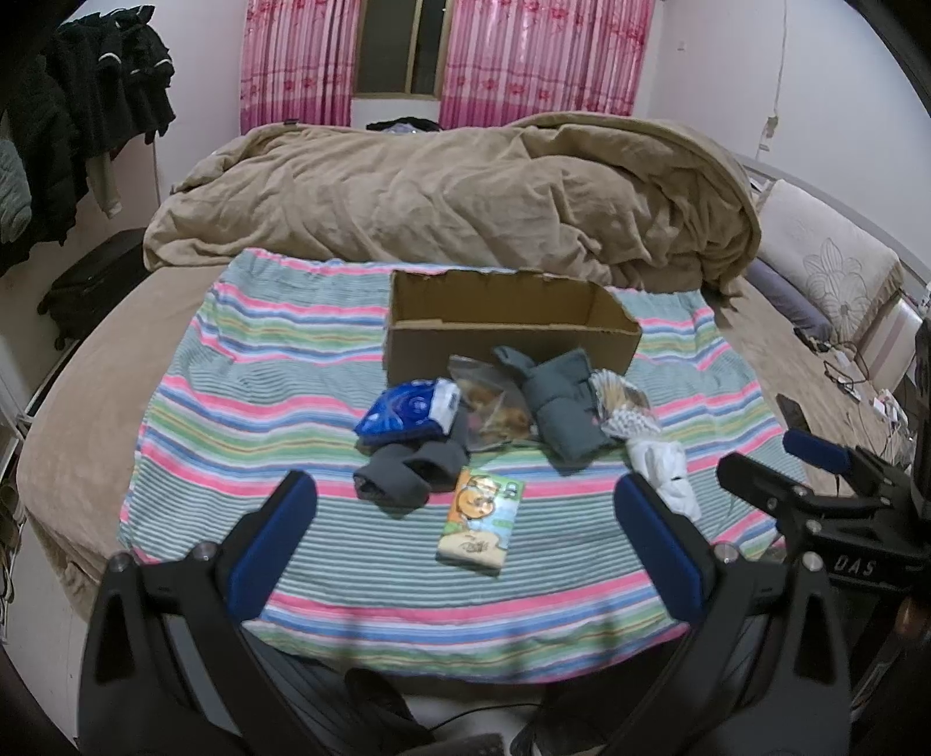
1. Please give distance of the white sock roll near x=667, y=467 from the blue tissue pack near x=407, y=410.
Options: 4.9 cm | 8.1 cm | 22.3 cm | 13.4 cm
22.3 cm
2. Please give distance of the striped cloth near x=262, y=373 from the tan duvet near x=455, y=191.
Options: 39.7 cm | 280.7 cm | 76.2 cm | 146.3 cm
39.7 cm
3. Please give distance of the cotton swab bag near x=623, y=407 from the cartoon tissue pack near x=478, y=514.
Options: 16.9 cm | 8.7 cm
16.9 cm
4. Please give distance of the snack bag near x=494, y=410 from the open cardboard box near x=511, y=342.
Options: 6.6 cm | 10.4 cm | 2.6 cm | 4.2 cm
6.6 cm
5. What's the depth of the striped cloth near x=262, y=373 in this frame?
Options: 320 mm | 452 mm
320 mm
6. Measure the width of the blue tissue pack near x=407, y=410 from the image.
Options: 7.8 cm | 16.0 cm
7.8 cm
